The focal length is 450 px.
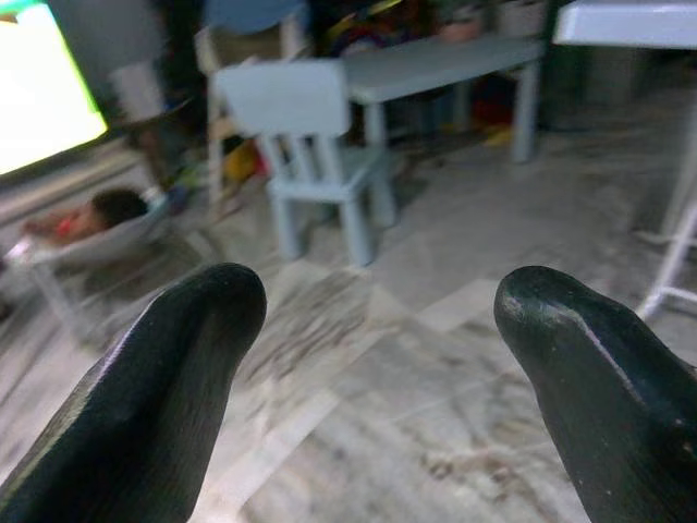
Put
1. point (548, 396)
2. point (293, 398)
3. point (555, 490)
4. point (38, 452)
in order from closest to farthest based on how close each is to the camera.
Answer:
point (38, 452), point (548, 396), point (555, 490), point (293, 398)

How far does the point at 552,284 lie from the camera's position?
3.42 inches

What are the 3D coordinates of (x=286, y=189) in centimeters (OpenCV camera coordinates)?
(-19.4, -21.1, 132.5)

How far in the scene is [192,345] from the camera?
0.070m

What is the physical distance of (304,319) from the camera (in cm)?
123.4

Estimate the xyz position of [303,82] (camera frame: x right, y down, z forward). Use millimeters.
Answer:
(-118, -425, 1066)

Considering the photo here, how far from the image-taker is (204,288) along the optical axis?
8.3cm

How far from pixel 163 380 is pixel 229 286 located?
29 millimetres

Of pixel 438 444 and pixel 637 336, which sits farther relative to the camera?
pixel 438 444

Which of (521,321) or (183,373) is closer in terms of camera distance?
(183,373)

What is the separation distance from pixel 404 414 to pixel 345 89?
75.2cm

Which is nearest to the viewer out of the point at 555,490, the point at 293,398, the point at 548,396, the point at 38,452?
the point at 38,452

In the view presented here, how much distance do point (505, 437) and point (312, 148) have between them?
871mm

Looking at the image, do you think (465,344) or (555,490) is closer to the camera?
(555,490)

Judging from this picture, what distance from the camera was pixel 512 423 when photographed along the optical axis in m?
0.925

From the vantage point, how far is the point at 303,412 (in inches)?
39.41

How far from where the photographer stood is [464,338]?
1115 millimetres

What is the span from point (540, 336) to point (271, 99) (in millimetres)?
1157

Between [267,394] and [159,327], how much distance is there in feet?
3.409

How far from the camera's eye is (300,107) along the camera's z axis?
3.671 feet

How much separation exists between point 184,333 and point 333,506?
894mm

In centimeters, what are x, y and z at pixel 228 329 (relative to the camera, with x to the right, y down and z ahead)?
(-2.4, 1.3, 8.6)

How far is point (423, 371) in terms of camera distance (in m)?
1.050
